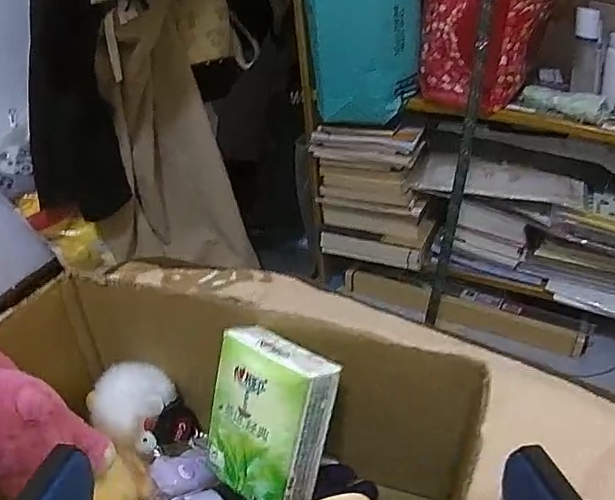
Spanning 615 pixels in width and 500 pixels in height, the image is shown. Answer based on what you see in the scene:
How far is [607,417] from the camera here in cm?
30.6

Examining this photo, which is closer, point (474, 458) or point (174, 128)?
point (474, 458)

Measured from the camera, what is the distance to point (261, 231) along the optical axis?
1134 mm

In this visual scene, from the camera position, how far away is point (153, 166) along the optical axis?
3.284 feet

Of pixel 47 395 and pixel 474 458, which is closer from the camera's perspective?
pixel 474 458

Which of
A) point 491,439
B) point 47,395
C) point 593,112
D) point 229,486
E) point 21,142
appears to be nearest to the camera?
point 47,395

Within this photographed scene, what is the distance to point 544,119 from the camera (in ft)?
2.516

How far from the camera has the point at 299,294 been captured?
0.477 metres

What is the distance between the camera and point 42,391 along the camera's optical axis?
19.0 centimetres

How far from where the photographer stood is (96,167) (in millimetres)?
925

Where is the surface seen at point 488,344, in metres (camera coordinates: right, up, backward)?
(0.350, -0.177, -0.968)

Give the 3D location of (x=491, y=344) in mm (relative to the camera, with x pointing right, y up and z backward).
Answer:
(355, -177, -968)

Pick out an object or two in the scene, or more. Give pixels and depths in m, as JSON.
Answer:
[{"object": "white fluffy toy", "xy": [130, 395], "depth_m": 0.279}, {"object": "green tissue pack", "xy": [272, 421], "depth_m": 0.209}]

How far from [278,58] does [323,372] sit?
0.927m

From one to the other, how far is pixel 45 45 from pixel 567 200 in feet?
3.096

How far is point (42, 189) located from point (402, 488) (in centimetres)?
90.3

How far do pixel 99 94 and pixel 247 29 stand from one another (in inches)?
12.45

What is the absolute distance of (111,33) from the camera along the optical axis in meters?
0.819
